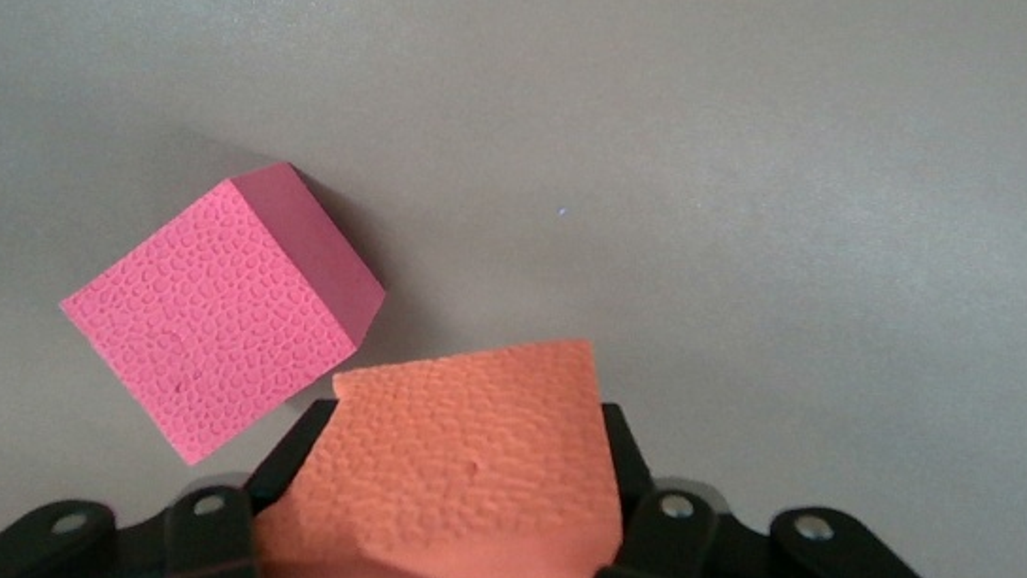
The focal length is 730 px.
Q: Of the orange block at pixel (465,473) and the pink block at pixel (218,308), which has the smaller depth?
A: The orange block.
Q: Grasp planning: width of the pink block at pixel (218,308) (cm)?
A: 7.9 cm.
